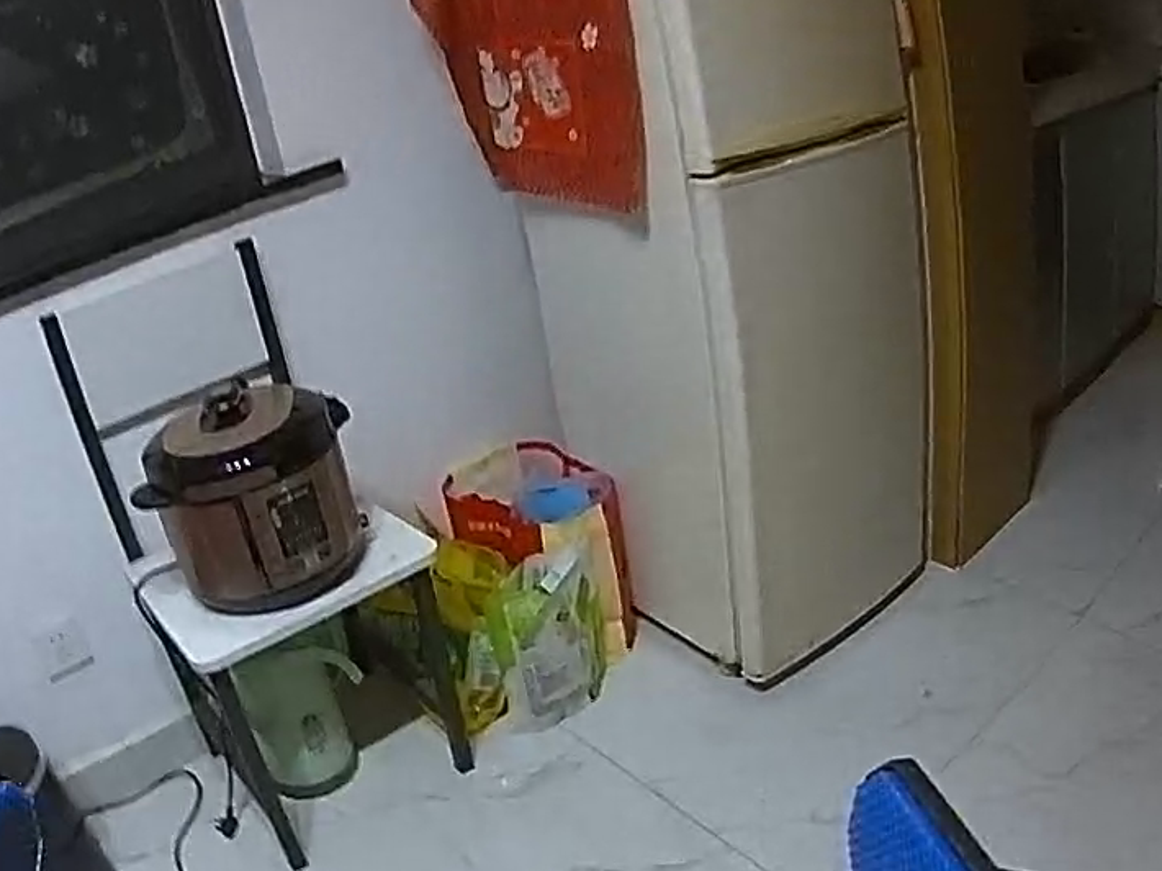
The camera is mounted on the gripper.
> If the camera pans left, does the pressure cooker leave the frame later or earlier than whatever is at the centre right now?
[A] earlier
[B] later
[B]
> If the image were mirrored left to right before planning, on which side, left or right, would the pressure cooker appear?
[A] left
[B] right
[B]
